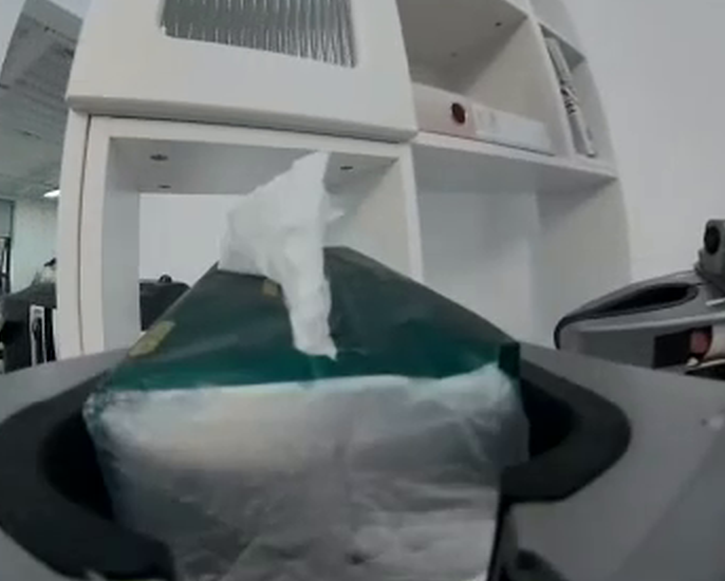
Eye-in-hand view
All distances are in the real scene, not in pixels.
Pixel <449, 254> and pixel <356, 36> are 742 mm apart.
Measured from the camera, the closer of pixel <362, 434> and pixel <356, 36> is pixel <362, 434>.
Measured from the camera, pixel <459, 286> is 937 mm away.
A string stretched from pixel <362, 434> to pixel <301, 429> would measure 14 mm.
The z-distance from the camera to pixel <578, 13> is 578 mm.
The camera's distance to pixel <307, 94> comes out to 217 mm.
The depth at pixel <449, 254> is 925 mm.
